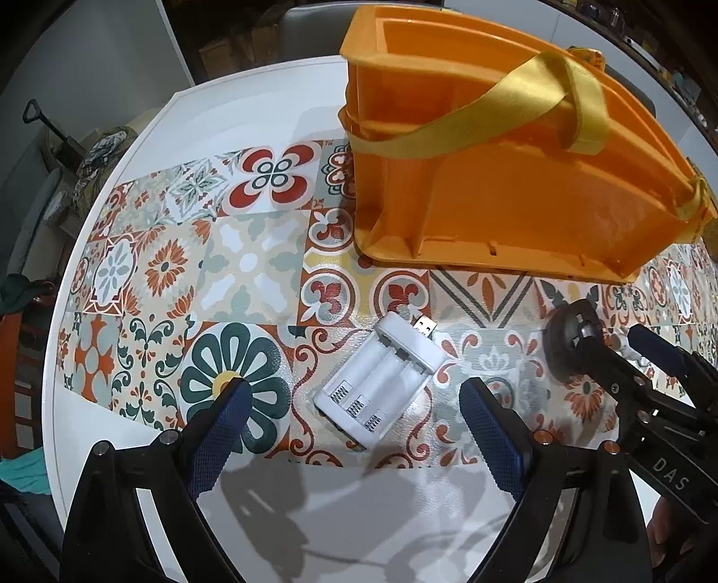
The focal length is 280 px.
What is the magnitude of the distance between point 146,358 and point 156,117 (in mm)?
487

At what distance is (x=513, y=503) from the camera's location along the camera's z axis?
13.5 centimetres

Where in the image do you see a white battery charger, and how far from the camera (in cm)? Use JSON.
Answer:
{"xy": [382, 381], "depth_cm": 16.3}

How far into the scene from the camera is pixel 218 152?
26.0 centimetres

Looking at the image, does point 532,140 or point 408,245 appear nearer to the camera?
point 532,140

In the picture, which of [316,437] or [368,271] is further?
[368,271]

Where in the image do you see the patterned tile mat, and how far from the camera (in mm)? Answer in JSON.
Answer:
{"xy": [251, 265], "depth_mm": 204}

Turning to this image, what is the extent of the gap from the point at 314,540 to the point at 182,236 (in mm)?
278

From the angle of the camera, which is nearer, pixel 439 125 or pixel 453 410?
pixel 439 125

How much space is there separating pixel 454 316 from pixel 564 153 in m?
0.128

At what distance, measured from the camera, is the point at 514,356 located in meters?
0.171

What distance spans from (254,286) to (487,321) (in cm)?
17.2

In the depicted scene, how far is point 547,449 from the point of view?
61 mm

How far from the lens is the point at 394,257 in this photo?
0.181 m

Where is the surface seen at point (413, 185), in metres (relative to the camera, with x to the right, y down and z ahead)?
(0.031, -0.063, 0.134)

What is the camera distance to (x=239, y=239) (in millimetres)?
213

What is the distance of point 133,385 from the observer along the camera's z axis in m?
0.174

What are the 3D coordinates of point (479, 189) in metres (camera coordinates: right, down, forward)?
(0.066, -0.061, 0.127)

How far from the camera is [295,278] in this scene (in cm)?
19.8
